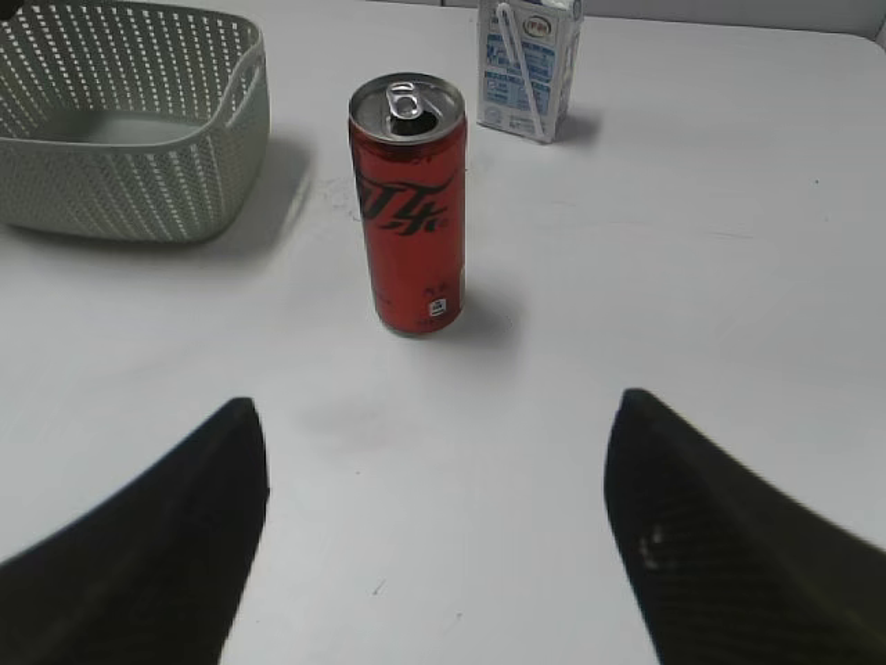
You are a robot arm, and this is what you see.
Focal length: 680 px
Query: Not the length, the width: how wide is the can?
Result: 5.6 cm
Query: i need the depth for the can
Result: 34.4 cm
